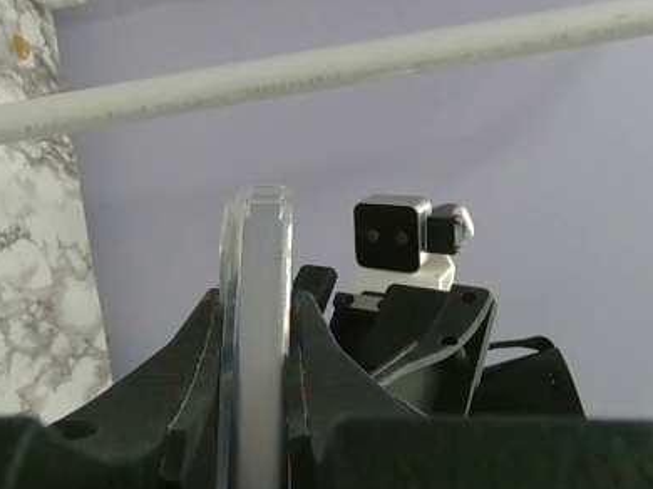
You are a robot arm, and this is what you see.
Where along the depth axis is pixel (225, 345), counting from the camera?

About 0.107 meters

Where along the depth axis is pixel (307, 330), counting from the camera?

About 0.116 meters

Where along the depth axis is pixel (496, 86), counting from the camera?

About 0.790 meters

